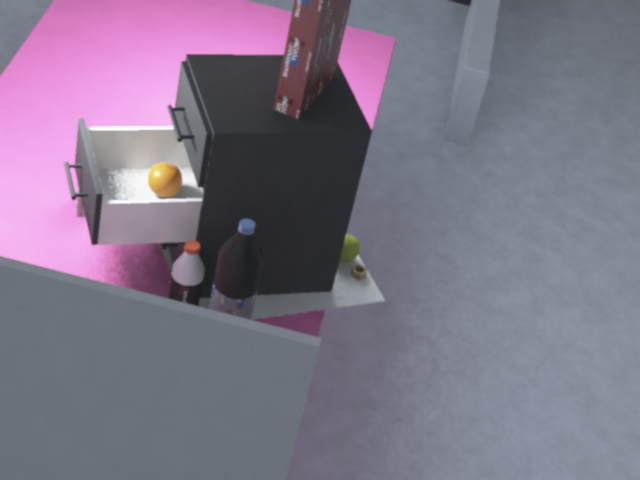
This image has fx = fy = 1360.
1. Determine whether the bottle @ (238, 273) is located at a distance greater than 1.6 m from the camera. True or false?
true
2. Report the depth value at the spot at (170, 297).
2.76 m
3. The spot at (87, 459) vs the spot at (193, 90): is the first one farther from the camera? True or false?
false
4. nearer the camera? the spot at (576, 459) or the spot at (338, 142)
the spot at (338, 142)
